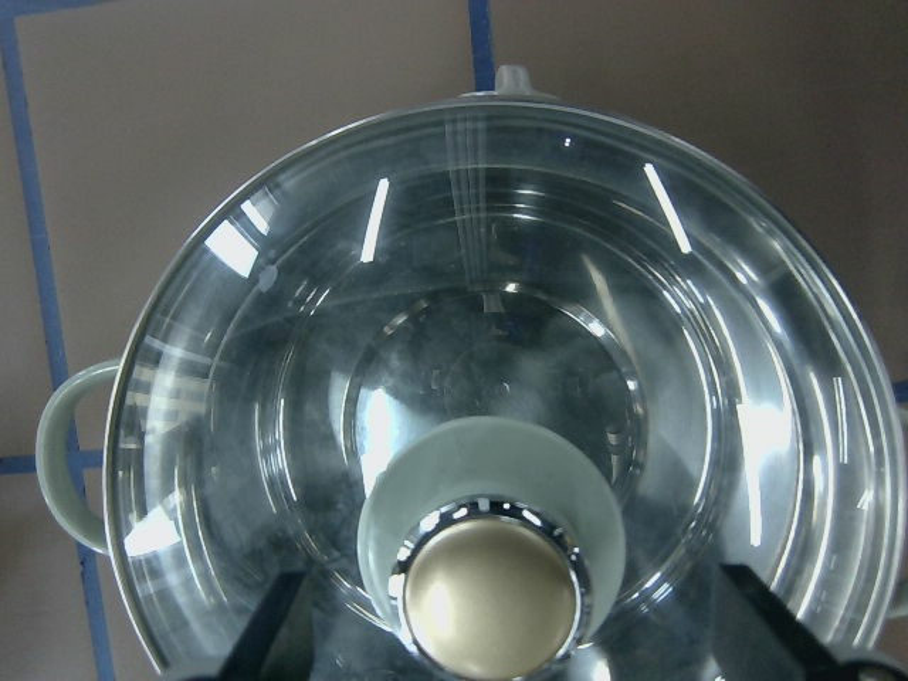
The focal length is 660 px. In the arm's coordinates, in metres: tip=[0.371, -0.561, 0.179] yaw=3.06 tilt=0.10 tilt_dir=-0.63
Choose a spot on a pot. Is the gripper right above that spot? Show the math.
Pot: pixel (307, 417)
Where the gripper would land: (507, 582)
Gap right in the picture ≈ -0.082 m
Gap up in the picture ≈ 0.023 m
Picture right, in the arm's axes = (cos(yaw), sin(yaw)) = (cos(3.06), sin(3.06)) = (-0.997, 0.082)
Picture up, in the arm's axes = (-sin(yaw), cos(yaw)) = (-0.082, -0.997)
Move = gap right × picture right + gap up × picture up = -0.082 × (-0.997, 0.082) + 0.023 × (-0.082, -0.997) = (0.080, -0.030) m
Target = tip + move = (0.371, -0.561) + (0.080, -0.030) = (0.451, -0.591) m
Length of the move = √(0.080² + (-0.030)²) = 0.085 m
Lined up (within 0.02 m)? 0.085 ≥ 0.02, so no
